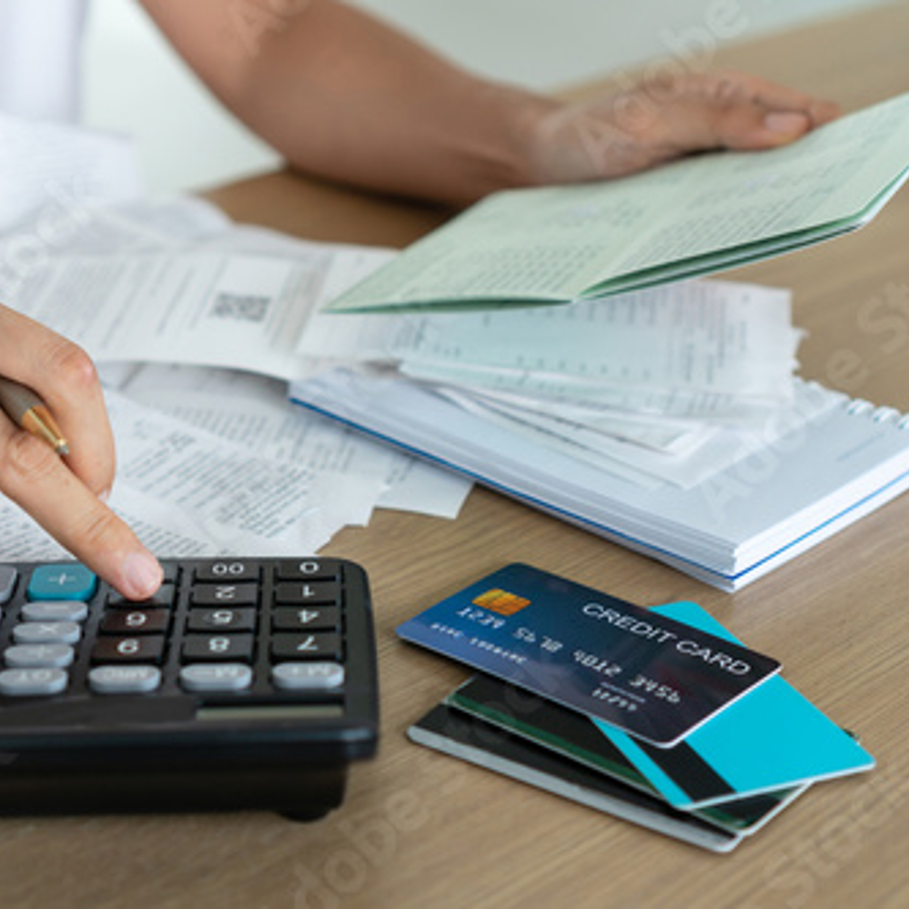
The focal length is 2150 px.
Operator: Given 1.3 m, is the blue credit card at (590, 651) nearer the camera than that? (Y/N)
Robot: Y
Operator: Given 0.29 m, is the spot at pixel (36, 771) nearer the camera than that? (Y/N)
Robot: N
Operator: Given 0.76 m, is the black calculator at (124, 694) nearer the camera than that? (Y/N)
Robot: Y
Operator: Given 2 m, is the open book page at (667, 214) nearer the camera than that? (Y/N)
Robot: Y
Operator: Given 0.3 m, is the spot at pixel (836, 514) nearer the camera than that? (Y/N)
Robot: N
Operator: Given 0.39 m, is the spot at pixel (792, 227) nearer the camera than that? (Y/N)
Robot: N
